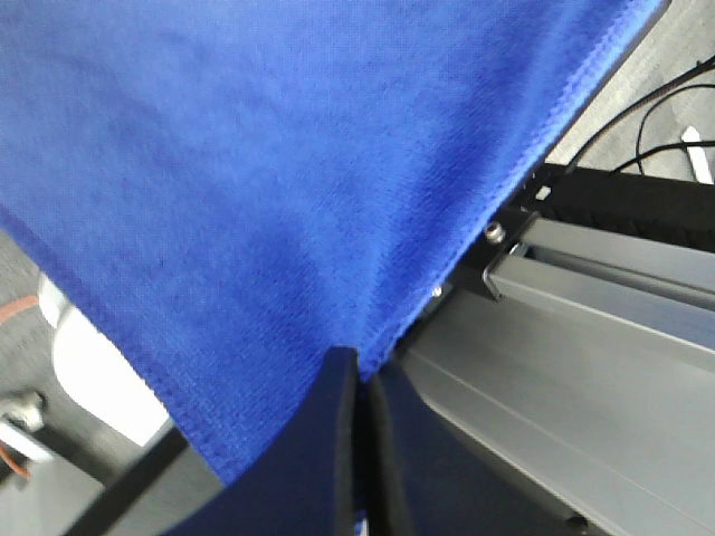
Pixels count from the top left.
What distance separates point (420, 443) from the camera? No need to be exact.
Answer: 80 mm
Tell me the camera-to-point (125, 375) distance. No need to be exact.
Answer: 487 mm
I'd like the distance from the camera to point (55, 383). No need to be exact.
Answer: 1035 mm
